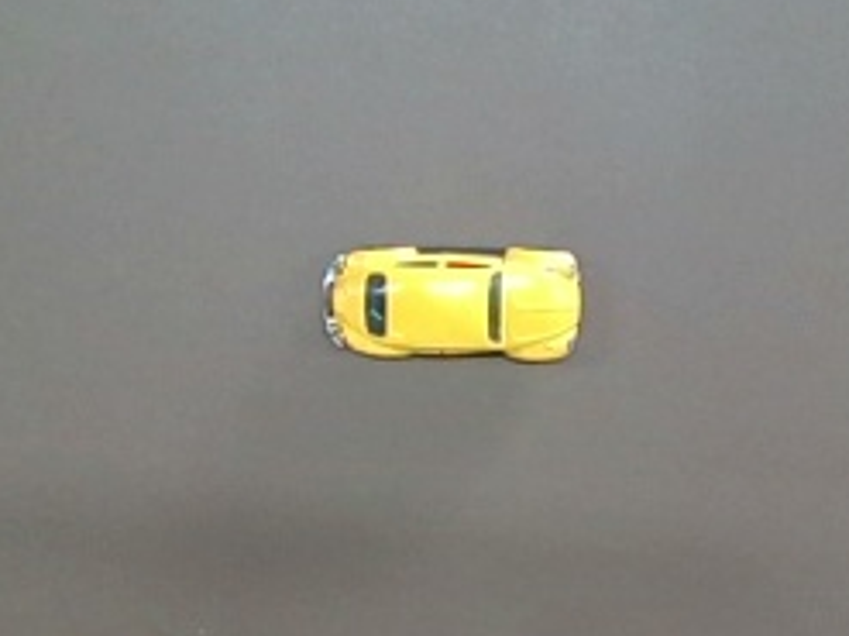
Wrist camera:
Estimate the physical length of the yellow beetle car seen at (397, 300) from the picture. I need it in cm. approx. 10.8 cm
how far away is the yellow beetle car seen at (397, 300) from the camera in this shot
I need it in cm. approx. 55.5 cm
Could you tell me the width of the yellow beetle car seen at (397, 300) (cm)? approx. 4.5 cm
